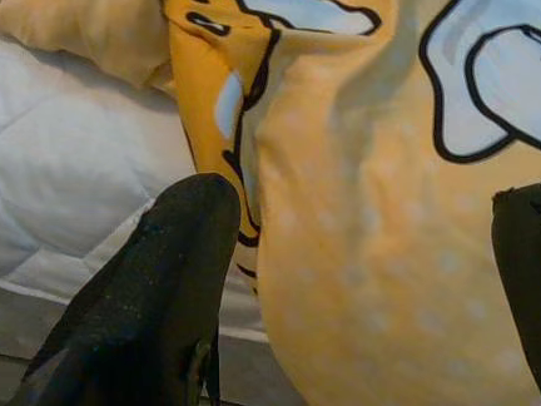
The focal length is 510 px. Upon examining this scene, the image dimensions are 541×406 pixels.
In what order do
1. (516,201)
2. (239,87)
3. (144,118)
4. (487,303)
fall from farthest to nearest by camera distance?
1. (144,118)
2. (239,87)
3. (487,303)
4. (516,201)

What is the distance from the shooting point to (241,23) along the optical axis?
29.0cm

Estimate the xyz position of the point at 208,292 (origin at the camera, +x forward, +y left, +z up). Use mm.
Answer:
(83, 10, -14)

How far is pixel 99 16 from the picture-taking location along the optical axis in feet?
1.081

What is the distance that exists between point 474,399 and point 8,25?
41.8 centimetres

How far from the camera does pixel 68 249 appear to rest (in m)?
0.387

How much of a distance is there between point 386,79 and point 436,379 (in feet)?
0.546

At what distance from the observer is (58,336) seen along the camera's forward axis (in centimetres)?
6.5

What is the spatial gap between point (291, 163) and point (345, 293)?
0.075 metres

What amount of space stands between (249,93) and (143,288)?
0.762 feet

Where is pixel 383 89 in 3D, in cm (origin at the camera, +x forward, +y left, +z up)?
(28.7, -6.6, 6.6)

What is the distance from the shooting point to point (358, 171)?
0.272m

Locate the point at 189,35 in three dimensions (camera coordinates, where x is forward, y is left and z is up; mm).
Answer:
(291, 46, 96)

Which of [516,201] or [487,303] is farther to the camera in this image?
[487,303]

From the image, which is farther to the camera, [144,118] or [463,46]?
[144,118]

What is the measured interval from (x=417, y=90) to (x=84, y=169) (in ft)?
0.755

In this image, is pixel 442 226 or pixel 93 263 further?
pixel 93 263

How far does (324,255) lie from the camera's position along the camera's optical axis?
0.893 feet

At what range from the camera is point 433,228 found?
0.256 meters

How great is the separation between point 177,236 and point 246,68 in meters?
0.222

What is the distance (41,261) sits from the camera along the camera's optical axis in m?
0.401

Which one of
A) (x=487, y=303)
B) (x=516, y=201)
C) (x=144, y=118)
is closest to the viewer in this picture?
(x=516, y=201)

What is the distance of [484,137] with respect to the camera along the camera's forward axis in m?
0.267
